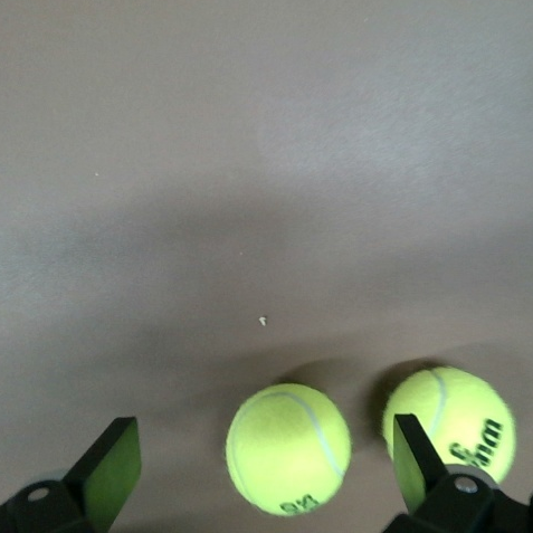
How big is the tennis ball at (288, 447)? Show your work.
Physical size ≈ 6.5 cm
Endpoints: (265, 510), (311, 387)
Apparent size = sqrt((311 - 265)^2 + (510 - 387)^2) = 131 px
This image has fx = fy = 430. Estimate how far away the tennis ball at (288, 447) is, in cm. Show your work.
Distance from the camera = focal length * physical size / apparent size = 430 * 6.5 / 131 = 21.3 cm
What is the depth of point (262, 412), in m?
0.23
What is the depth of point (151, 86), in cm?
23.6
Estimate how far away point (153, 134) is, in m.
0.24
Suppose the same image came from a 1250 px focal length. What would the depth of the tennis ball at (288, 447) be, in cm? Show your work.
Distance from the camera = focal length * physical size / apparent size = 1250 * 6.5 / 131 = 62.0 cm
